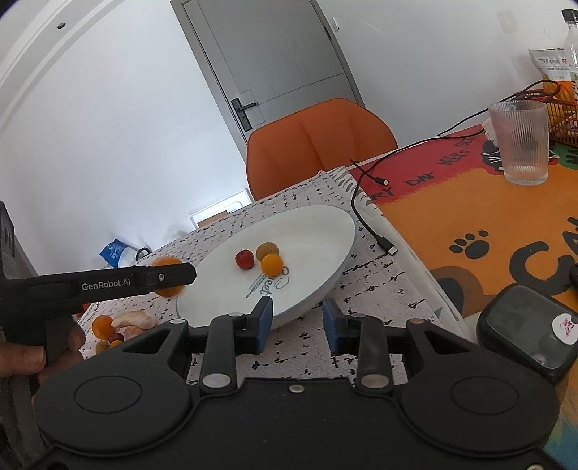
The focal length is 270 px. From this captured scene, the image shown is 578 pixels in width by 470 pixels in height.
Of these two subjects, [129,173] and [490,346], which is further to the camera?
[129,173]

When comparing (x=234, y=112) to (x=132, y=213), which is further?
(x=132, y=213)

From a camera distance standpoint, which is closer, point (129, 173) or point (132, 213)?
point (129, 173)

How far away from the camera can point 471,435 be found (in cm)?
3.3

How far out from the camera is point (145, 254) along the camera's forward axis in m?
1.889

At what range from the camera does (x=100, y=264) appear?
1946 mm

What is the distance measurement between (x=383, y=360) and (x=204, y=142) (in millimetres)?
1845

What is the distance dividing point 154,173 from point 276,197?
5.068ft

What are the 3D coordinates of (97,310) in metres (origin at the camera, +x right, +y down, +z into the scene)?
(-0.444, 0.160, 0.465)

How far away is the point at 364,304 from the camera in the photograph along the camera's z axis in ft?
0.694

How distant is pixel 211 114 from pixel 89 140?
1.044 metres

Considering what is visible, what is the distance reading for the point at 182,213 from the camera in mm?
1847

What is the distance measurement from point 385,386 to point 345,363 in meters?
0.127

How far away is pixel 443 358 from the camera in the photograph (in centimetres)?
6.0

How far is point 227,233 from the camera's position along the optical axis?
496 mm

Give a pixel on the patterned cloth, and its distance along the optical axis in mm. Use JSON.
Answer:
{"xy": [361, 275], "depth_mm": 245}

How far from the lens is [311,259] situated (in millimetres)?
293

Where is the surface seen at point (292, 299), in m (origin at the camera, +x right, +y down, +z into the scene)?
(-0.004, 0.057, 0.249)
